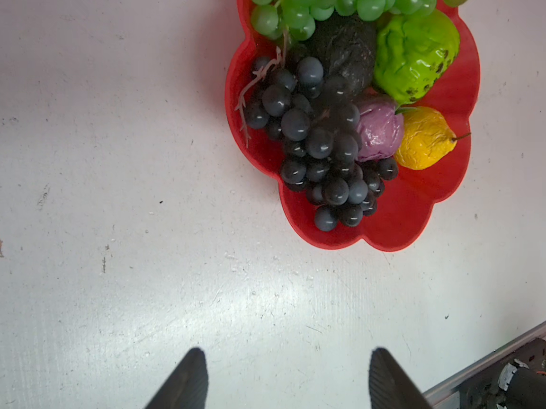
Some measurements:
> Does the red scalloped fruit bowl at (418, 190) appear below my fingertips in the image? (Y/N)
N.
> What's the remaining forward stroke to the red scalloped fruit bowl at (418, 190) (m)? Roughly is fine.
0.21 m.
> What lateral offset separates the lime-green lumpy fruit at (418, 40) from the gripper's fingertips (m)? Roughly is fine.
Right: 0.10 m.
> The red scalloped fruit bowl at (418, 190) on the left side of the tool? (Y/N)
N.
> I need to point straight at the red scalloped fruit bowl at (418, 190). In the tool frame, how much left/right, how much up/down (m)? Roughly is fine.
Right: 0.13 m, then down: 0.05 m.
